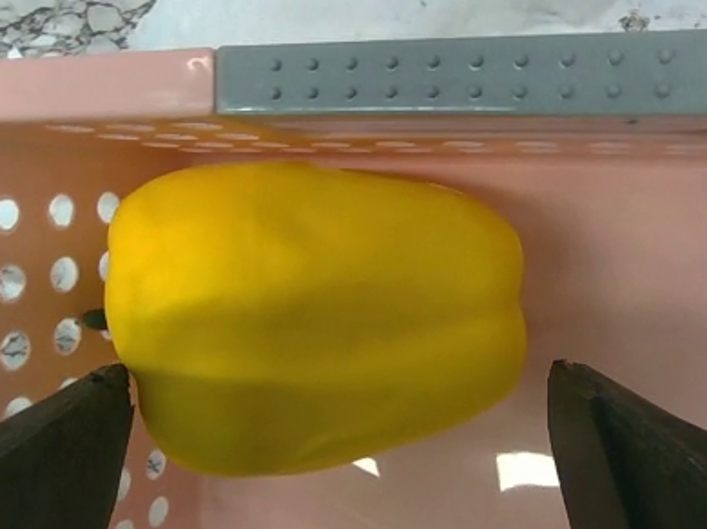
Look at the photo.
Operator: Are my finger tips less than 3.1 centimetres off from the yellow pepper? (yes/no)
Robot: yes
